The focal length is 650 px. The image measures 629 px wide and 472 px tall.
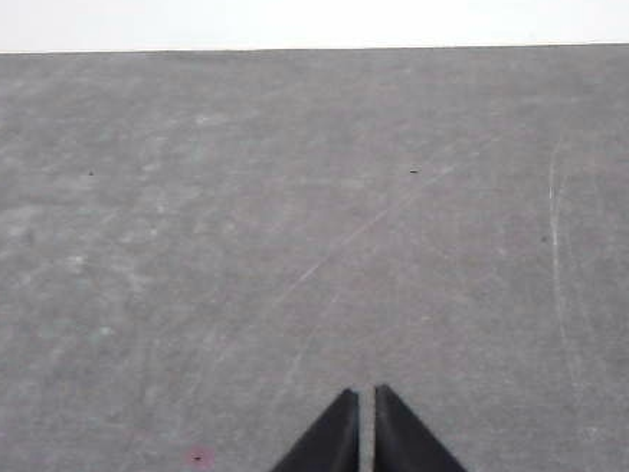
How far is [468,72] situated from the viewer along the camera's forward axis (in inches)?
24.27

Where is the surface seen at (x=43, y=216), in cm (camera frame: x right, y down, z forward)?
(-16.8, -1.2, 42.4)

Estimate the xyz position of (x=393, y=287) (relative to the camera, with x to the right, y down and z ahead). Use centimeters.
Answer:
(4.2, 2.7, 33.9)

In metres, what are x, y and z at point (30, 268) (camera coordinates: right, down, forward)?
(-0.156, 0.018, 0.374)

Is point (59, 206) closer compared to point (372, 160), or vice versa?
point (59, 206)

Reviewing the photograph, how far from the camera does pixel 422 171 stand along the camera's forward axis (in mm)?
449

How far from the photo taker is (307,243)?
380 millimetres

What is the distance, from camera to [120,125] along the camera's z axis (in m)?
0.55

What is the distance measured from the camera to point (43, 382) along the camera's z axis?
0.30 meters

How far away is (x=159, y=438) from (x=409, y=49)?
529 millimetres

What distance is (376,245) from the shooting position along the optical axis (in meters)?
0.37

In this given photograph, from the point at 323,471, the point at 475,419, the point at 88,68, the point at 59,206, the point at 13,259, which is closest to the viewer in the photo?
the point at 323,471

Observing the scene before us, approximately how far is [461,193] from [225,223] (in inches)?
6.00

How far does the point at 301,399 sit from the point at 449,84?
1.323ft

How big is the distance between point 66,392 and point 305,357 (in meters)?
0.10

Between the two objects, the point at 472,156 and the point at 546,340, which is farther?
the point at 472,156

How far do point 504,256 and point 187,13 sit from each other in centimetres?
46.9

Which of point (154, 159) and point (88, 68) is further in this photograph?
point (88, 68)

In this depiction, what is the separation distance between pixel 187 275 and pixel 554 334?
0.19m

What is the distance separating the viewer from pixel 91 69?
673mm

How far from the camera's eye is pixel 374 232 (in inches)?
15.21

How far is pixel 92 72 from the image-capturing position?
66.4cm

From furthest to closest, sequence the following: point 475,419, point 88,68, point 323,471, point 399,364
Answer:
point 88,68
point 399,364
point 475,419
point 323,471
